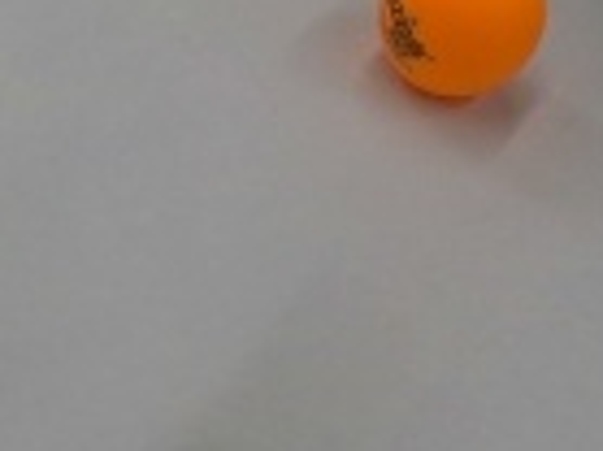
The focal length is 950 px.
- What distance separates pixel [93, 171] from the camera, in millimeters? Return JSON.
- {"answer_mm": 203}
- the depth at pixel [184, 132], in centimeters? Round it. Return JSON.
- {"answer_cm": 22}
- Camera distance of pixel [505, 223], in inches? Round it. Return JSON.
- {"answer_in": 9}
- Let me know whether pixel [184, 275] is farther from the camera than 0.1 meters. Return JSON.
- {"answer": true}
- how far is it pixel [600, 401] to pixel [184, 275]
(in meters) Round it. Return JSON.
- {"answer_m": 0.09}
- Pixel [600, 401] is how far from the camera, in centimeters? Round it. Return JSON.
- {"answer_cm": 19}
